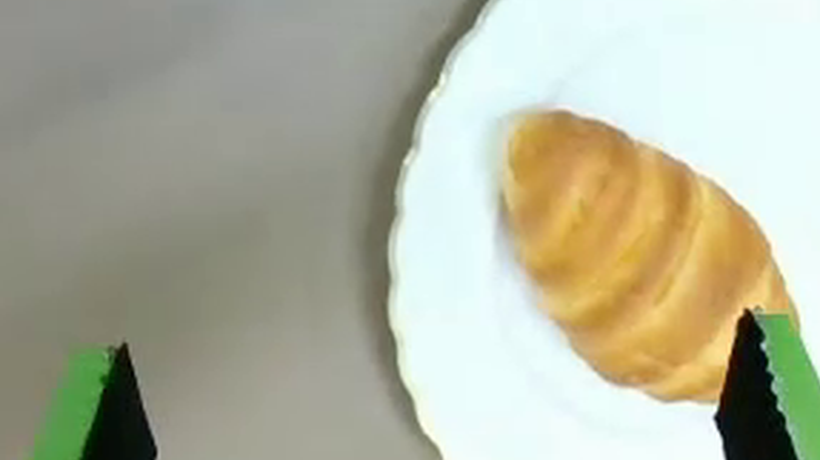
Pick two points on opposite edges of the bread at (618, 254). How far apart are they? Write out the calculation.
Real size ≈ 6.4 cm
Opposite edges: (555, 325), (695, 170)
Apparent size = √((695 − 555)² + (325 − 170)²) = 209 px
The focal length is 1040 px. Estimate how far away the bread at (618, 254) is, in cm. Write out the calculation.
Depth = focal length × real size ÷ apparent size = 1040 × 6.4 ÷ 209 = 31.8 cm
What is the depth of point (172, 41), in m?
0.285
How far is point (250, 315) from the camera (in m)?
0.298
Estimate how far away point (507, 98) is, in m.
0.306
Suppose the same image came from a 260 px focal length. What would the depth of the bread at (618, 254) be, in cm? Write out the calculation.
Depth = focal length × real size ÷ apparent size = 260 × 6.4 ÷ 209 = 8.0 cm
